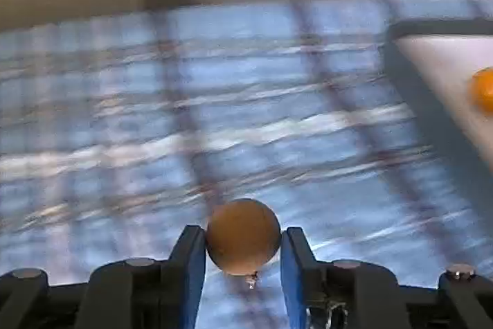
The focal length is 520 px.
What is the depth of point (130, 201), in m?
0.265
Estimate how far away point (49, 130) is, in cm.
29.8
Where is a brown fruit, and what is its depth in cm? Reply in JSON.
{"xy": [244, 244], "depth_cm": 14.1}
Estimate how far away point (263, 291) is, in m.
0.226
